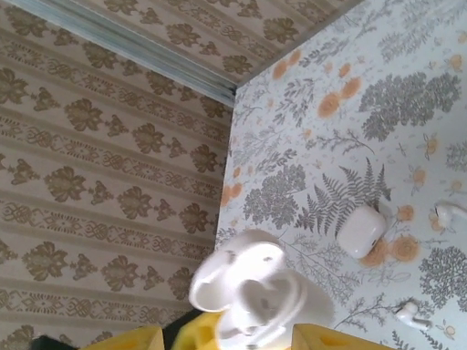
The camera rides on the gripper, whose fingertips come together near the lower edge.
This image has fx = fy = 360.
(1) am i left of the earbud at 406,314
Answer yes or no.
Solution: Yes.
(2) Camera-to-earbud at 406,314 range?
Solution: Approximately 0.353 m.
